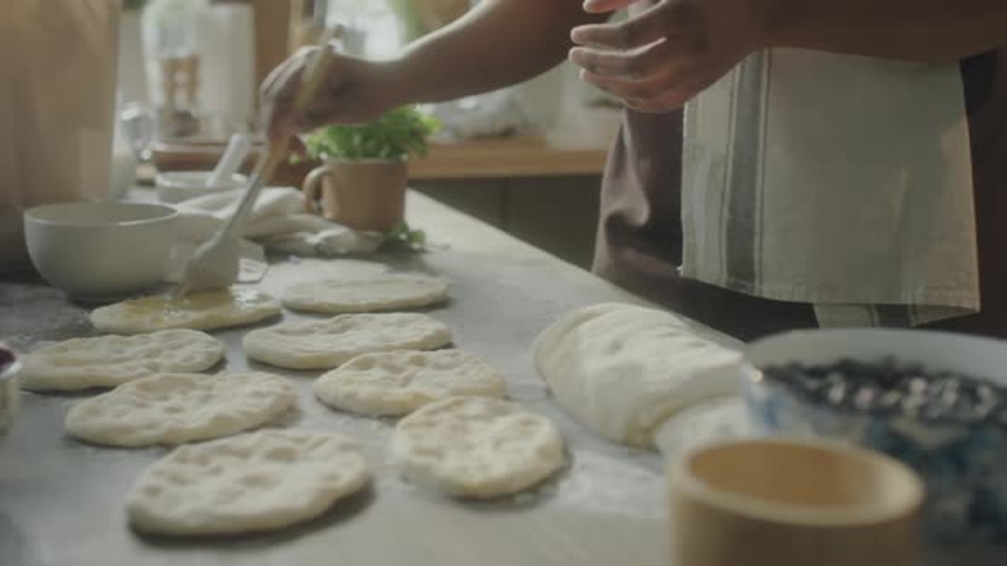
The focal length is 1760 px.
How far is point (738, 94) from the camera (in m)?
1.493
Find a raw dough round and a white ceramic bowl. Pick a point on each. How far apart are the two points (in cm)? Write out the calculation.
Raw dough round: at (246, 483), depth ≈ 108.7 cm
White ceramic bowl: at (99, 246), depth ≈ 143.7 cm
Difference across the image ≈ 23.0 cm
Depth difference = 143.7 - 108.7 = 35.0 cm
Total distance = sqrt(difference across the image^2 + depth difference^2) = sqrt(23.0^2 + 35.0^2) = 41.9 cm
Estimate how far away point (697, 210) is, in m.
1.526
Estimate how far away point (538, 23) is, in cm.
172.6
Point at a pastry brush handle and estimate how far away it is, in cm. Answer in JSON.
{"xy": [284, 144], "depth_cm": 162.4}
